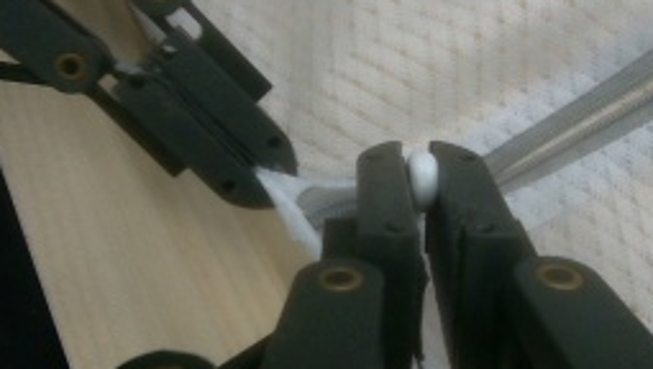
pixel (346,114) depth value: 14.5cm
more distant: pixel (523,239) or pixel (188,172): Pixel (188,172)
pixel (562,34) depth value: 14.0cm
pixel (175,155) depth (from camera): 12.5cm
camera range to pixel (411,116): 14.3cm
